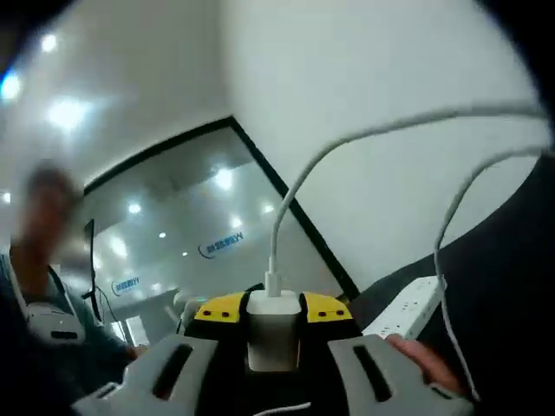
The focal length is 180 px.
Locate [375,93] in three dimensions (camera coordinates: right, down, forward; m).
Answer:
(0.243, -0.283, 0.340)

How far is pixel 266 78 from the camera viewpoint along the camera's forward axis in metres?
0.729

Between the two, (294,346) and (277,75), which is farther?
(277,75)

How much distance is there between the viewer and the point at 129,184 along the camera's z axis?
1.048 m

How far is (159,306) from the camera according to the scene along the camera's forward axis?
2.262 ft

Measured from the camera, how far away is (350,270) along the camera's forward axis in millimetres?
767

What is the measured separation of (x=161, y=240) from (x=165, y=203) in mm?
253

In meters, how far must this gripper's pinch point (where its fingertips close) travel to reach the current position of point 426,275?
0.351

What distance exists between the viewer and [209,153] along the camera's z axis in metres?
1.239

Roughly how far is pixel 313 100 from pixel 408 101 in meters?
0.349

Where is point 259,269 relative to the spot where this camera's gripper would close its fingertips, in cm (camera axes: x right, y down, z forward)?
(-9.4, 24.4, 72.1)

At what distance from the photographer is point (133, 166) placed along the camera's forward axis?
1.137m

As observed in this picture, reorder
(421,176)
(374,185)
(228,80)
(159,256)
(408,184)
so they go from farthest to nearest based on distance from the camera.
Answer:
(228,80) > (159,256) > (374,185) > (408,184) > (421,176)

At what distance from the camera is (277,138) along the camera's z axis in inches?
35.62

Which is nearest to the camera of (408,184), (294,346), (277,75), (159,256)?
(294,346)

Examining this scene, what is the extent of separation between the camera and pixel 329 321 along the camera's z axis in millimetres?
72

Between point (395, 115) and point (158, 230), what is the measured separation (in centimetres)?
118.0

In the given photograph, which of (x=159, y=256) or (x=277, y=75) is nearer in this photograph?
(x=277, y=75)

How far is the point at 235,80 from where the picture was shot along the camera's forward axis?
40.80 inches

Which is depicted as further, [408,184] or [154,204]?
[154,204]

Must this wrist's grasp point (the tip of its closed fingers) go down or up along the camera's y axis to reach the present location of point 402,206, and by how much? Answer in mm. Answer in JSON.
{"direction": "up", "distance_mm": 57}

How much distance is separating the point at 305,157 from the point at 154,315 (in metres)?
1.078

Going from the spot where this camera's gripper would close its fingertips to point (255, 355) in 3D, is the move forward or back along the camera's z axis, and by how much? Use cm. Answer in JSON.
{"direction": "back", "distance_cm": 4.9}

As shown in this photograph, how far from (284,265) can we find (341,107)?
0.728 meters

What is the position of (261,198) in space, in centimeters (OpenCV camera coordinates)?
(-9.0, -5.4, 105.9)

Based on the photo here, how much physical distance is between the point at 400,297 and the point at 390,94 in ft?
1.388

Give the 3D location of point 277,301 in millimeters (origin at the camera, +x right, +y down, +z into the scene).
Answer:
(1, 53, 94)
